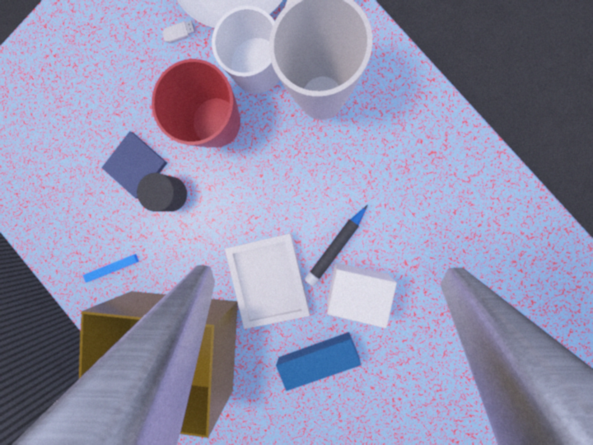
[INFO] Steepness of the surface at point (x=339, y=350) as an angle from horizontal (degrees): 0
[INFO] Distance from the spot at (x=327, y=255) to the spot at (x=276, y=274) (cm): 7.0
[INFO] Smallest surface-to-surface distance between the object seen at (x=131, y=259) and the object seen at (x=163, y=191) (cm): 7.2
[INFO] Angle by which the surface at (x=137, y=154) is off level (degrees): 0
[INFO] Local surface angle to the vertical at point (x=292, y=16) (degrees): 5
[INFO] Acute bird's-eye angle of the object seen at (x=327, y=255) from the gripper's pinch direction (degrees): 54
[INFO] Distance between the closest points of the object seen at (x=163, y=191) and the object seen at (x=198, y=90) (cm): 4.9
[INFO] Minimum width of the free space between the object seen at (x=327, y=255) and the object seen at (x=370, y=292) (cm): 0.4
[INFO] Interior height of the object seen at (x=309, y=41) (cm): 11.5
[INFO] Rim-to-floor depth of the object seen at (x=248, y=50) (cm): 4.8
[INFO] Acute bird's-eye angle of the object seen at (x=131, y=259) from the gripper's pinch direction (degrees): 22
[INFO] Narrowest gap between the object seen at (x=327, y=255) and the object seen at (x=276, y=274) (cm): 0.4
